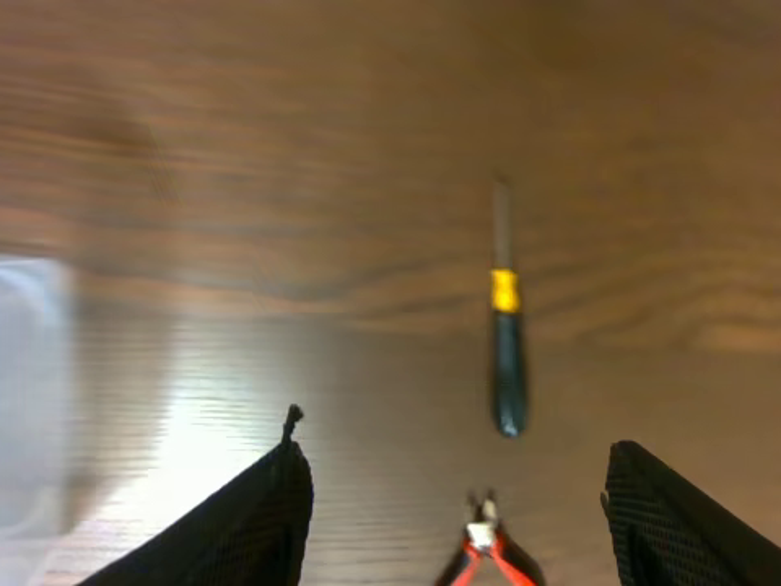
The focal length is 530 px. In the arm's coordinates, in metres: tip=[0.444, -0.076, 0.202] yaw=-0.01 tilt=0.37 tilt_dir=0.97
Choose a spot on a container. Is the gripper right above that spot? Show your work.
Container: pixel (7, 380)
Going straight down, the gripper lands at: (379, 304)
Gap right in the image ≈ -0.193 m
Gap up in the image ≈ -0.035 m
Image right, in the arm's axes = (cos(yaw), sin(yaw)) = (cos(-0.01), sin(-0.01)) = (1.000, -0.010)
Image up, in the arm's axes = (-sin(yaw), cos(yaw)) = (0.010, 1.000)
Move = gap right × image right + gap up × image up = -0.193 × (1.000, -0.010) + (-0.035) × (0.010, 1.000) = (-0.193, -0.033) m
Target = tip + move = (0.444, -0.076) + (-0.193, -0.033) = (0.251, -0.109) m
Length of the move = √((-0.193)² + (-0.033)²) = 0.196 m
Lined up (within 0.02 m)? 0.196 ≥ 0.02, so no
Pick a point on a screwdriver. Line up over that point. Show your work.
Screwdriver: pixel (510, 344)
Going straight down, the gripper lands at: (379, 304)
Gap right in the image ≈ 0.075 m
Gap up in the image ≈ -0.022 m
Image right, in the arm's axes = (cos(yaw), sin(yaw)) = (cos(-0.01), sin(-0.01)) = (1.000, -0.010)
Image up, in the arm's axes = (-sin(yaw), cos(yaw)) = (0.010, 1.000)
Move = gap right × image right + gap up × image up = 0.075 × (1.000, -0.010) + (-0.022) × (0.010, 1.000) = (0.075, -0.023) m
Target = tip + move = (0.444, -0.076) + (0.075, -0.023) = (0.519, -0.099) m
Length of the move = √(0.075² + (-0.023)²) = 0.078 m
Lined up to begin with (within 0.02 m)? 0.078 ≥ 0.02, so no
